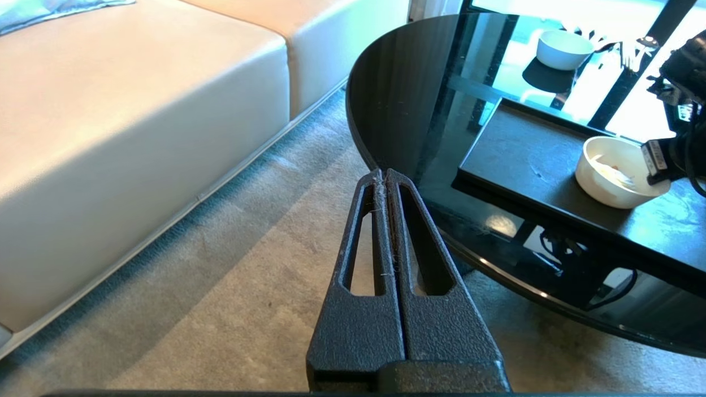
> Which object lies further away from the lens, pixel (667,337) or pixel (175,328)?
pixel (175,328)
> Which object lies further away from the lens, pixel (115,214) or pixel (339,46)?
pixel (339,46)
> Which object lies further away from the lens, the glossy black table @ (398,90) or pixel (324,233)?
pixel (324,233)
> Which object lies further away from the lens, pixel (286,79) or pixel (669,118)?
pixel (286,79)
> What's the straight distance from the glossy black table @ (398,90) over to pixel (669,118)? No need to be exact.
0.53 metres
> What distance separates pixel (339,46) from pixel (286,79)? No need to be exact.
0.28 metres
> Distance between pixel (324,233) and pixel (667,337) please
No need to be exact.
0.76 metres
